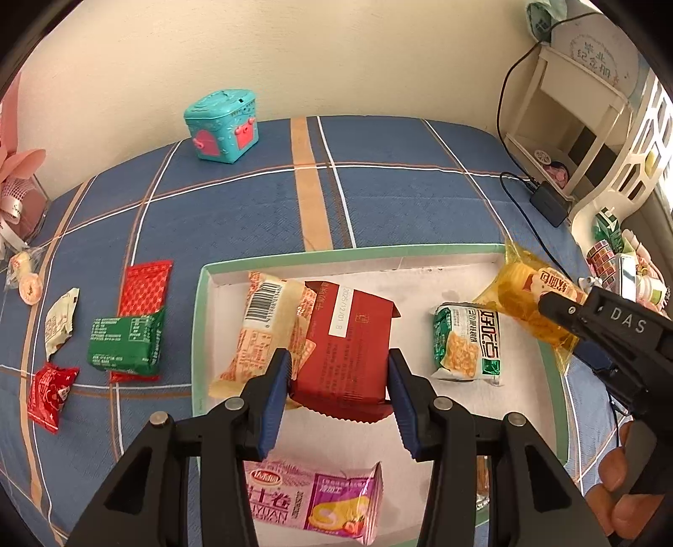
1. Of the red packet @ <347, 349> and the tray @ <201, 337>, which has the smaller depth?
red packet
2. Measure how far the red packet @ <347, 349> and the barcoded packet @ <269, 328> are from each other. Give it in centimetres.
7.0
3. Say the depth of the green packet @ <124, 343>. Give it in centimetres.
14.4
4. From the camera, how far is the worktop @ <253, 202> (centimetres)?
25.5
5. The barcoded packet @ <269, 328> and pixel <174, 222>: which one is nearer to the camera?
barcoded packet @ <269, 328>
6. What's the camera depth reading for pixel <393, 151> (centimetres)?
31.8
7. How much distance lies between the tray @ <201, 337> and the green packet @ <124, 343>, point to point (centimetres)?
6.7
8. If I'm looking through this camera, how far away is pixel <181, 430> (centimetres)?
6.3
